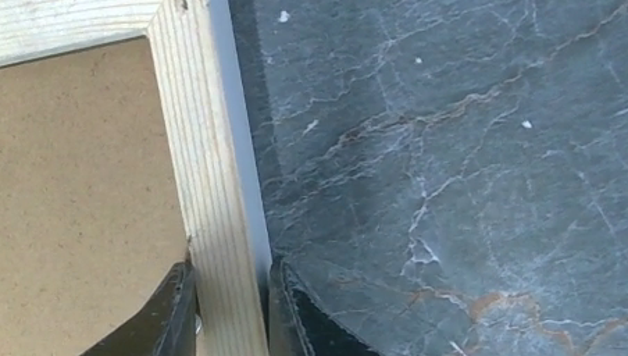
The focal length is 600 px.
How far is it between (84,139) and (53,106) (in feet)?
0.038

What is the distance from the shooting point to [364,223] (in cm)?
15.4

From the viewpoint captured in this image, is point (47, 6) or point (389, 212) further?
point (389, 212)

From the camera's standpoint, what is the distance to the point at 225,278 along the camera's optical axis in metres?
0.139

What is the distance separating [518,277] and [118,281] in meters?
0.101

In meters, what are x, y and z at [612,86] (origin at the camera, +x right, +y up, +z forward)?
(0.067, 0.020, 0.145)

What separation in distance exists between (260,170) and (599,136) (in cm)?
8.0

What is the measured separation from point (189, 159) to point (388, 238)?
54 millimetres

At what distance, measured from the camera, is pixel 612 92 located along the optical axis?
5.72 inches

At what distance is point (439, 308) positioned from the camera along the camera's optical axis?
6.14 inches

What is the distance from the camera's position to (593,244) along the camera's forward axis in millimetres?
151

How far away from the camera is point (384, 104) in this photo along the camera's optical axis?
0.150 meters

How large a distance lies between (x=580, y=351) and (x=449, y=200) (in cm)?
4.9

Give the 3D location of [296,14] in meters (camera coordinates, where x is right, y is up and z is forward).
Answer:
(-0.005, 0.039, 0.148)

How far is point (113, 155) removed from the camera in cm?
14.8

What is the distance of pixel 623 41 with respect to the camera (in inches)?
5.65

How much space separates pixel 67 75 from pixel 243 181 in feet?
0.172

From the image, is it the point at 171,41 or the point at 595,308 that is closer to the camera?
the point at 171,41

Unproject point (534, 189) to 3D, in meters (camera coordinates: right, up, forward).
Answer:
(0.052, -0.003, 0.150)

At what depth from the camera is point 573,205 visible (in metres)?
0.150

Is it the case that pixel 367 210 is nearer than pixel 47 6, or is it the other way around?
pixel 47 6
